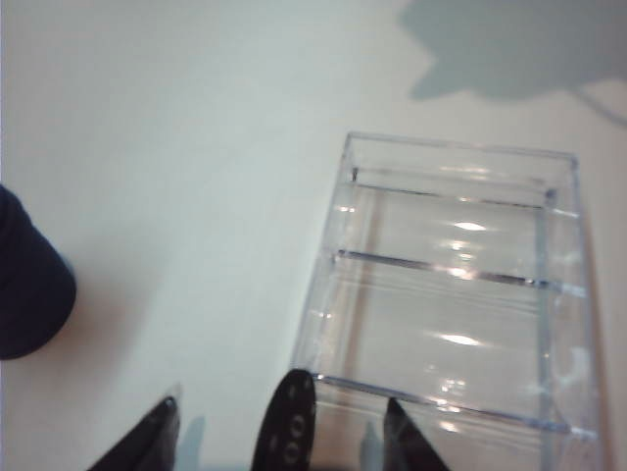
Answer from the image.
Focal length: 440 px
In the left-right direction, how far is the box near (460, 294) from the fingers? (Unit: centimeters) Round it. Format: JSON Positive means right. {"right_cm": 6}
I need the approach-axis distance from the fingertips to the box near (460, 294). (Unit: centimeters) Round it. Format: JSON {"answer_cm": 6}
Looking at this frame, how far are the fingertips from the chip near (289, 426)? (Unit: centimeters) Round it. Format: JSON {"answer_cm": 1}
